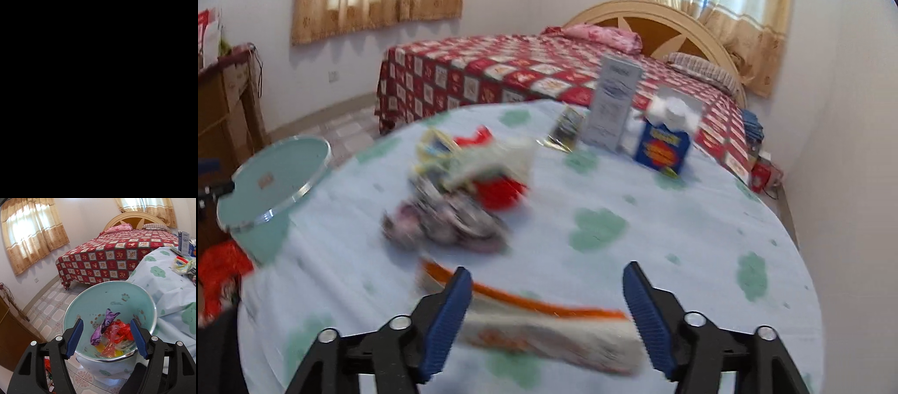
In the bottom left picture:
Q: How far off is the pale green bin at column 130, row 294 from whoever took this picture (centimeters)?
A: Roughly 27.0 centimeters.
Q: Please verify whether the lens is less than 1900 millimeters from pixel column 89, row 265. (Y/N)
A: Y.
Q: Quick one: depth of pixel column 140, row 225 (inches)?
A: Roughly 68.0 inches.
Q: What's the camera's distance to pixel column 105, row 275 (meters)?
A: Roughly 0.949 meters.
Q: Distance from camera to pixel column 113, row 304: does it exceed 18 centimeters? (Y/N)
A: Y.
